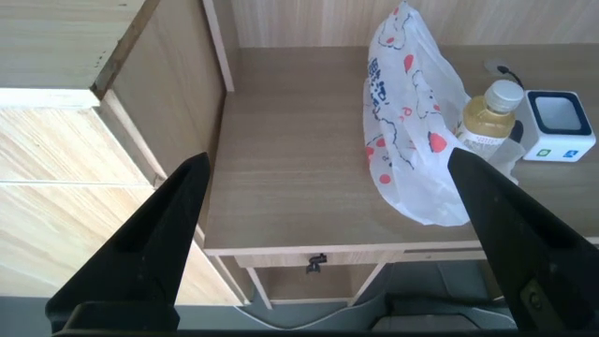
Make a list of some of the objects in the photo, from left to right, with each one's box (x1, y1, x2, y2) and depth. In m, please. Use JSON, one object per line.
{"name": "wooden cabinet", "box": [0, 0, 253, 305], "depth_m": 0.268}
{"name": "wooden cabinet", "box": [204, 0, 599, 305], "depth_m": 0.486}
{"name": "white plastic bag", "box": [364, 2, 523, 227], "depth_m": 0.421}
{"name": "bottle with white cap", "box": [456, 80, 524, 160], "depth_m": 0.393}
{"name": "white square device", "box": [516, 90, 596, 162], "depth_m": 0.500}

